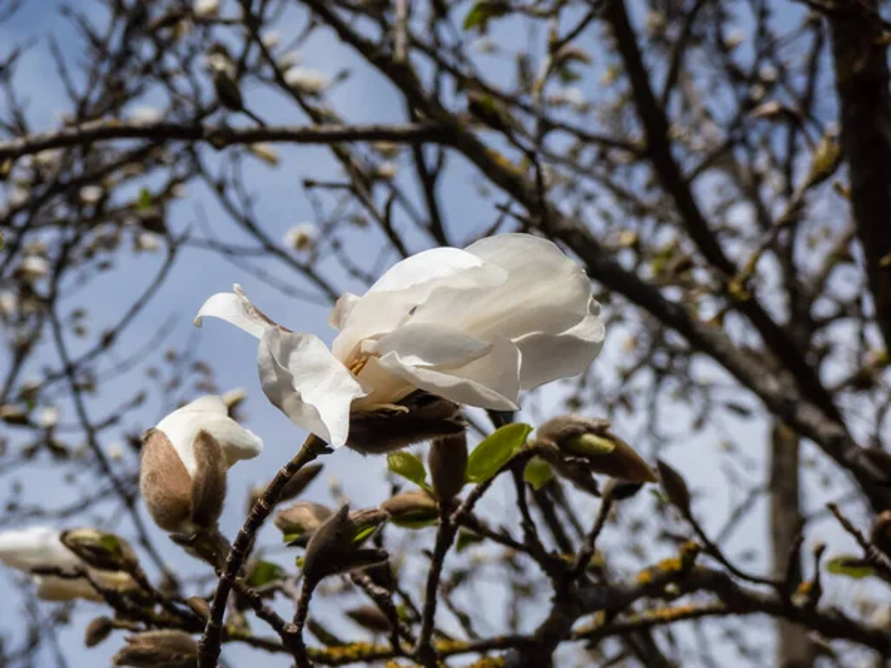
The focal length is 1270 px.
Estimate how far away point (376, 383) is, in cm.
30.7
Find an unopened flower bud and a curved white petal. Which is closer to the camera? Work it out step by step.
Unopened flower bud: at (192, 465), depth ≈ 35.9 cm
Curved white petal: at (519, 296), depth ≈ 31.4 cm
Compare the depths: 31.4 < 35.9
Closer to the camera: curved white petal
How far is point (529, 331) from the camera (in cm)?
31.8
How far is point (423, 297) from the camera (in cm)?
30.2
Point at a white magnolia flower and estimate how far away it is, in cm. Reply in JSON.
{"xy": [429, 336], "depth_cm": 29.1}
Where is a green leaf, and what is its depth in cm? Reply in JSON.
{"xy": [496, 452], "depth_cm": 37.8}
